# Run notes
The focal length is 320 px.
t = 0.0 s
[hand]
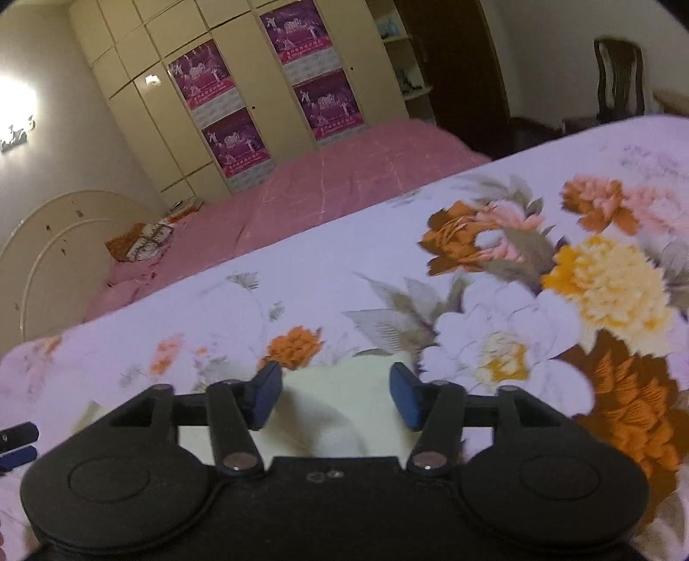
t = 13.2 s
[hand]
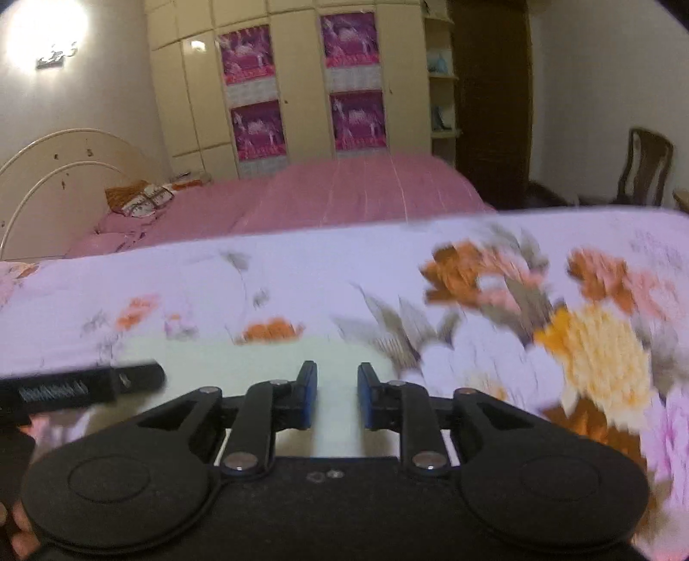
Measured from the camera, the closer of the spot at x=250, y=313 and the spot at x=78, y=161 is the spot at x=250, y=313.
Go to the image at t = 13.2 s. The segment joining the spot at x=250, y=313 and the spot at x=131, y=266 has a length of 24.6 centimeters.
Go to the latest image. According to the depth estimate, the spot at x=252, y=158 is 225.9 centimeters from the camera.
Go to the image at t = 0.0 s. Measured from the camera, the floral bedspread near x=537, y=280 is 21.4 centimeters away.
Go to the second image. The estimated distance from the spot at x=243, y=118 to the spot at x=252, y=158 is 33.0 centimeters.
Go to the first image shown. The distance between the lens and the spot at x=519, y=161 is 34.8 centimeters.
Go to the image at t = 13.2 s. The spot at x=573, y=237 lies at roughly 31.7 centimeters from the camera.
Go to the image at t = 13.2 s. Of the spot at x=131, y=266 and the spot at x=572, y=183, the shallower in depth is the spot at x=131, y=266.
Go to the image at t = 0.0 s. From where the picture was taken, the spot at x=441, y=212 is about 32.7 centimeters away.
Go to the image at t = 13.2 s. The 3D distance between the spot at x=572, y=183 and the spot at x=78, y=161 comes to 358.4 centimeters.
